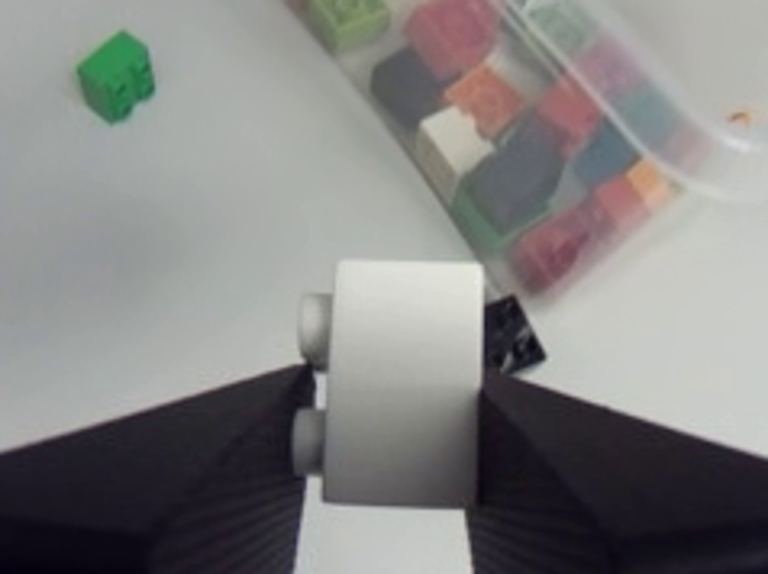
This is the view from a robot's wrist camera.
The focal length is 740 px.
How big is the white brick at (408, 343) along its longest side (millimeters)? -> 32
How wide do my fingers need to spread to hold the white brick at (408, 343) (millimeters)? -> 21
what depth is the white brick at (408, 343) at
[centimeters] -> 9.2
